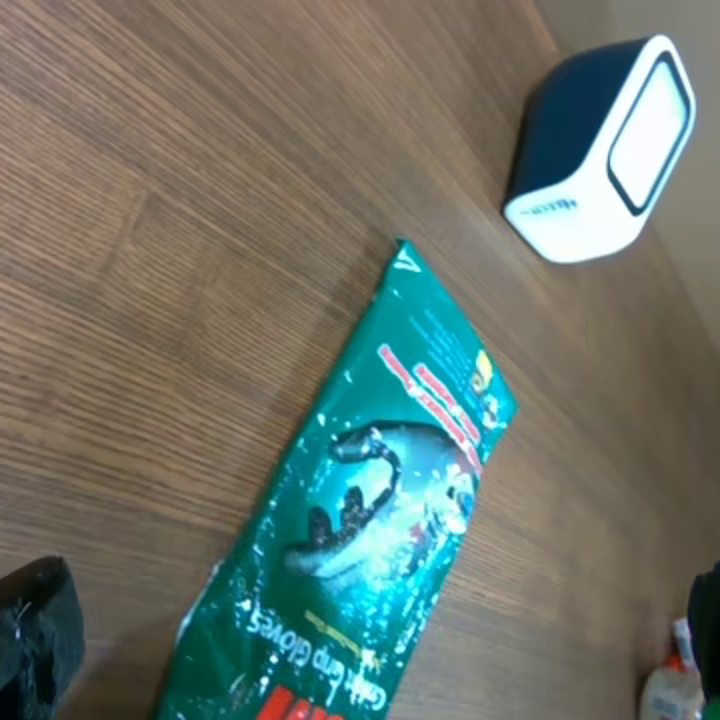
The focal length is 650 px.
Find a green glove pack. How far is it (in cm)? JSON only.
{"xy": [305, 623], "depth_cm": 26.9}
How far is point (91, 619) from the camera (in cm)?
21.6
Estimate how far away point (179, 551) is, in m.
0.241
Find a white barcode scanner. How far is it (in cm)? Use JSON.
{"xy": [607, 123], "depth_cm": 36.8}
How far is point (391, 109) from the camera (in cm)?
33.0
